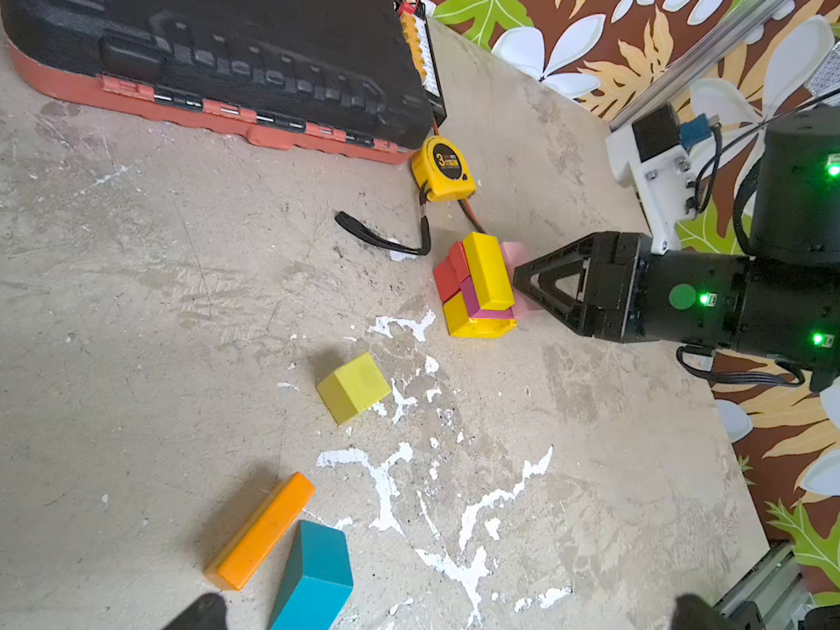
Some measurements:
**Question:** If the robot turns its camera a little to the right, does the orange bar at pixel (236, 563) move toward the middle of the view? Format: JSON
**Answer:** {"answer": "no"}

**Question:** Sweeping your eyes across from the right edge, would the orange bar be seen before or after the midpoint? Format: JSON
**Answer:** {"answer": "after"}

